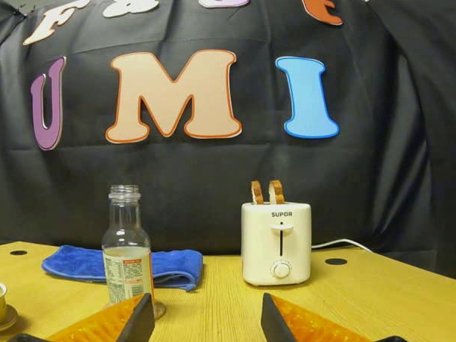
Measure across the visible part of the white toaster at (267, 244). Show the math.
Physical size ~ 12.2 cm
Endpoints: (241, 244), (310, 244)
Size in the image = 310 - 241 = 69 px
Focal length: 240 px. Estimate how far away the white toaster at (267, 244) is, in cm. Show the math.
Depth = focal length * physical size / size in the image = 240 * 12.2 / 69 = 42.4 cm
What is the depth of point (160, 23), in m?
0.631
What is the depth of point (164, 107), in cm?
62.4
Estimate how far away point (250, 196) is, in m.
0.632
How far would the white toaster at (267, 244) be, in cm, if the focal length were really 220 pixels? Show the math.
Depth = focal length * physical size / size in the image = 220 * 12.2 / 69 = 38.9 cm
